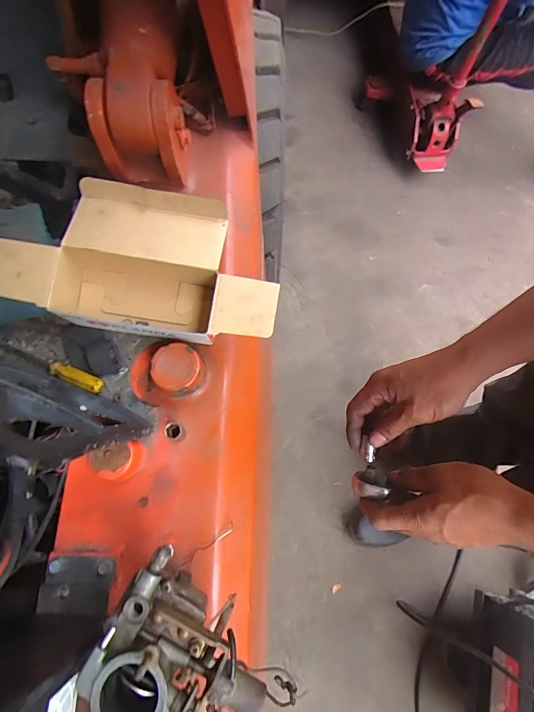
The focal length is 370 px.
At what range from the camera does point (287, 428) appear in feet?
3.473

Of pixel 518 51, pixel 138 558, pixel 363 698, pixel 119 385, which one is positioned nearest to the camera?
pixel 138 558

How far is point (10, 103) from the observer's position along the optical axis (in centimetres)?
51.1

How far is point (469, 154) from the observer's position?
1.438 meters

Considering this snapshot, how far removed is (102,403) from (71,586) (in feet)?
0.607

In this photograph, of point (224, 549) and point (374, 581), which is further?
point (374, 581)

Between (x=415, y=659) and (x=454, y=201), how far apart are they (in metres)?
1.415

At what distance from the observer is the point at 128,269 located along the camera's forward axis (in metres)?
0.463

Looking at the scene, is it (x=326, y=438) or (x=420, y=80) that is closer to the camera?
(x=326, y=438)

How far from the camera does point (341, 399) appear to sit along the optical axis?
108.0 cm

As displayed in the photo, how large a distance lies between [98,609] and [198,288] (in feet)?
1.177

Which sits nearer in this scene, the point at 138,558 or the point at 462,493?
the point at 462,493

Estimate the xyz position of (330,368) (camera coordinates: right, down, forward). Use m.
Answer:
(0.195, 0.039, 1.133)

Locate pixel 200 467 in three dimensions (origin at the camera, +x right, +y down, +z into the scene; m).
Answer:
(-0.076, 0.128, 0.417)

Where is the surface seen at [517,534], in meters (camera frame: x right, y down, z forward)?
(0.210, 0.151, 0.306)

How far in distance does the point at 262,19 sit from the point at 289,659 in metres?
1.370

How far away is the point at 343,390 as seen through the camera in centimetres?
109.4

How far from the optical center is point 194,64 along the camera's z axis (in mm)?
454

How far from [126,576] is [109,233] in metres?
0.372

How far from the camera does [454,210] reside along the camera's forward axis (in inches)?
52.56

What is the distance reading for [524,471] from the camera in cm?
65.3

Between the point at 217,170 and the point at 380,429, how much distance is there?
39.9 cm

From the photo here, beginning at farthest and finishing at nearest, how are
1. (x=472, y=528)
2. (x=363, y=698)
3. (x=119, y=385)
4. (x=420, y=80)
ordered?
(x=420, y=80), (x=363, y=698), (x=119, y=385), (x=472, y=528)
